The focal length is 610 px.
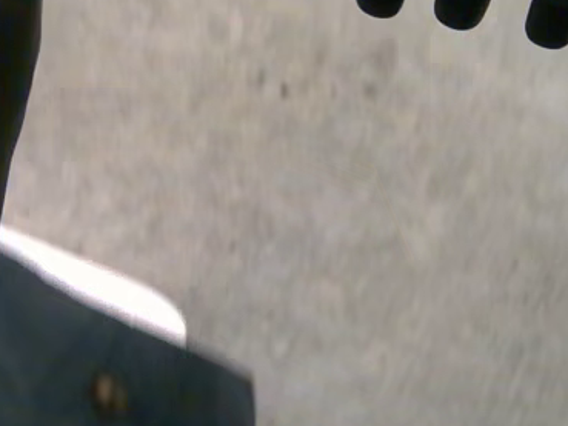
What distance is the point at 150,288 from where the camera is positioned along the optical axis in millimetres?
542

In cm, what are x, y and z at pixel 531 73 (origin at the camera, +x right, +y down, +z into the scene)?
(21.9, -12.4, 54.3)

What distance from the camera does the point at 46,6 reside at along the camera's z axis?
0.468 metres

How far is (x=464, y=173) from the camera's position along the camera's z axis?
1.835 feet

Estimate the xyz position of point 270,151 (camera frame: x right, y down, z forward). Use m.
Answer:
(-0.012, -0.053, 0.527)

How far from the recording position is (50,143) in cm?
49.6

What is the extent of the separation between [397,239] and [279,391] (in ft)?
0.620

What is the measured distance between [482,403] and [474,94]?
1.056 ft

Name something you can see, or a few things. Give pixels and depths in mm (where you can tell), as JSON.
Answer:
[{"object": "floor", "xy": [476, 328], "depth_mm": 607}, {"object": "small button", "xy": [108, 396]}]

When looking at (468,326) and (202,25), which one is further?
(468,326)

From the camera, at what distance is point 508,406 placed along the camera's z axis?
0.640 metres

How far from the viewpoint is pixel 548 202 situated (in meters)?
0.581

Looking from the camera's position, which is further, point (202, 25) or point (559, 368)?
point (559, 368)

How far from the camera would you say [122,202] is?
519mm

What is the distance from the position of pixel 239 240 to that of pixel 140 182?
101 mm

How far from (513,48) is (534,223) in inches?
6.57

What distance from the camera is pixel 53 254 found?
1.653ft
